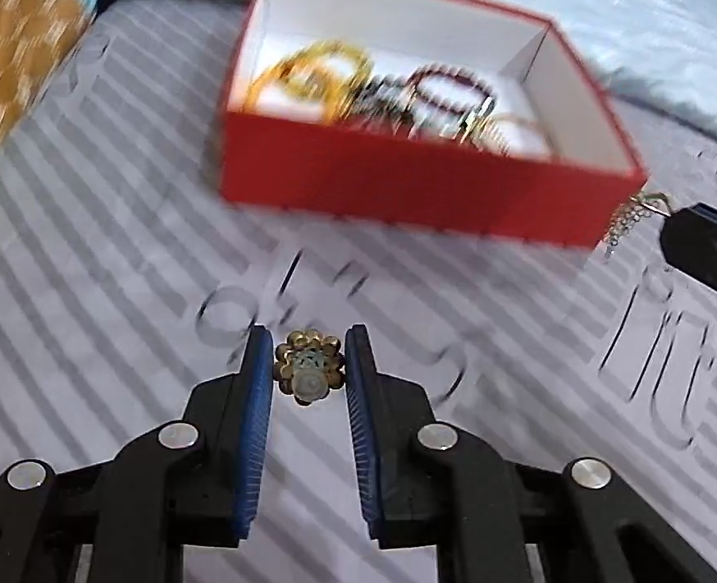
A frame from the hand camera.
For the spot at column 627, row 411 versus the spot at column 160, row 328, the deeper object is the spot at column 627, row 411.
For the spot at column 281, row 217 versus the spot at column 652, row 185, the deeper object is the spot at column 652, row 185.
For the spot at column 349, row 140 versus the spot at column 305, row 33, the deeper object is the spot at column 305, row 33.
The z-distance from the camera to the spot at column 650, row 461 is 229 mm.
